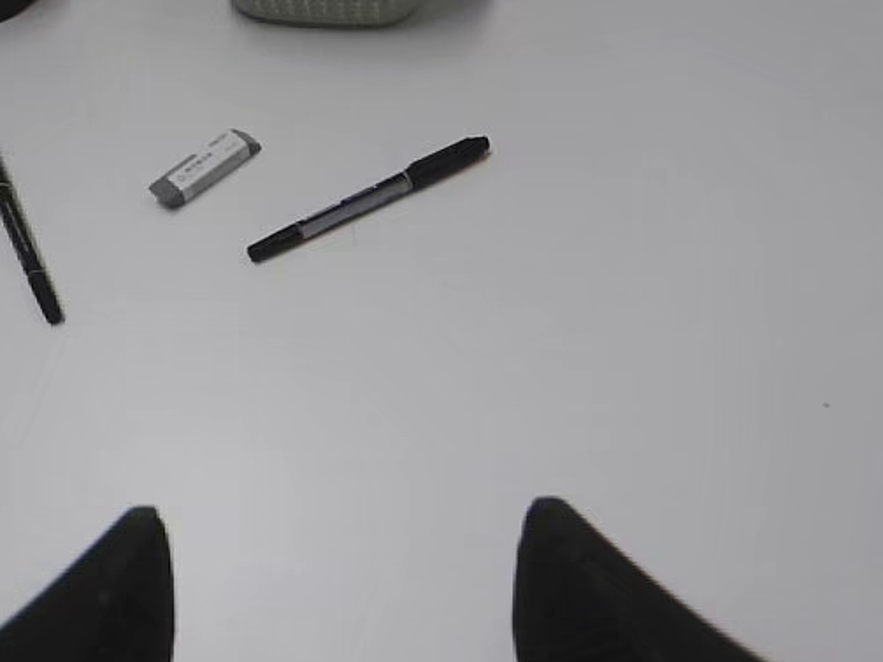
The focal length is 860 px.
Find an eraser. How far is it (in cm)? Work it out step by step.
Position in the image: (204, 167)
Edges: (158, 199), (250, 137)
Span in the image = √((250 − 158)² + (199 − 137)²) = 111 px
Actual span ≈ 5.9 cm
Depth = focal length × actual span ÷ span in the image = 860 × 5.9 ÷ 111 = 45.7 cm
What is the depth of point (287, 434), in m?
0.374
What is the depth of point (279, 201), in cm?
44.2
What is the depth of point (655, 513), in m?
0.347
